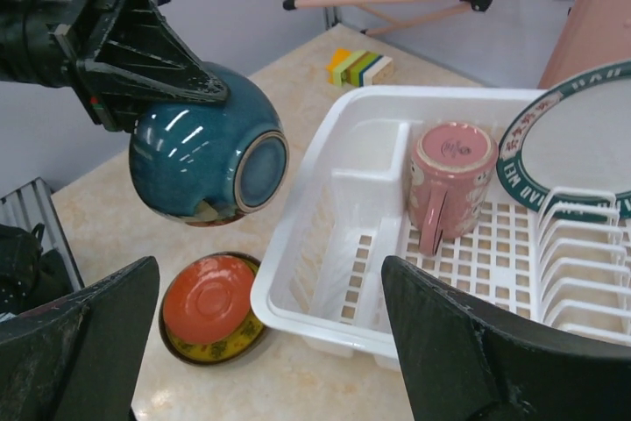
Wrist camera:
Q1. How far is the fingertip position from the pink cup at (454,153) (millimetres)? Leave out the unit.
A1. 320

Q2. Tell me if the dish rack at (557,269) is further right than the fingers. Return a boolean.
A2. True

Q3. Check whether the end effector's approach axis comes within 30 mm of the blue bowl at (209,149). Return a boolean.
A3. False

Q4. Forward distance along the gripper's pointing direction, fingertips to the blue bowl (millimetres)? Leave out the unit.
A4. 100

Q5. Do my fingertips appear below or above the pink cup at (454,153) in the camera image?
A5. Below

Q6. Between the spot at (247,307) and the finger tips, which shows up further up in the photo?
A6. The finger tips

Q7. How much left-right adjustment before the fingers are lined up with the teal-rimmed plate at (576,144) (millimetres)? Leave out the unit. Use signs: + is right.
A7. +315

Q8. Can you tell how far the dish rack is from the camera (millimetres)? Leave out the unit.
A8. 416

